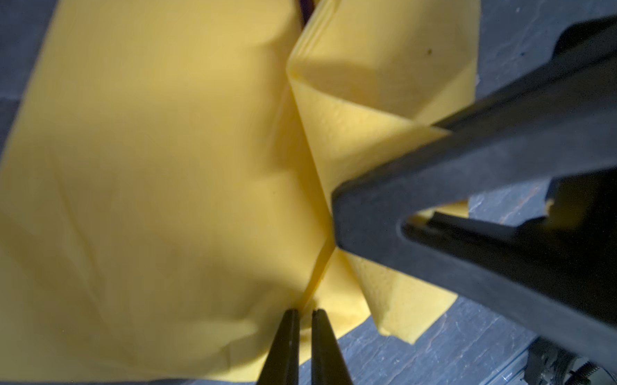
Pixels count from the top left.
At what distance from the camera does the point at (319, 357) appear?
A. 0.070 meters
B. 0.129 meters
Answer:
A. 0.070 meters
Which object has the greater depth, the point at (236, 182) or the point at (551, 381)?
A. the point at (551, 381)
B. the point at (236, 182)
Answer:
A. the point at (551, 381)
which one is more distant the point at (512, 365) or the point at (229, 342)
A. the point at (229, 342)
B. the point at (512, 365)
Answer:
B. the point at (512, 365)
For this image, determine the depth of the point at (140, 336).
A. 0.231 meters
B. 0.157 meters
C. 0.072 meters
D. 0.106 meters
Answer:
C. 0.072 meters
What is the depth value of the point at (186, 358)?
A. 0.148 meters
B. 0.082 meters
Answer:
B. 0.082 meters
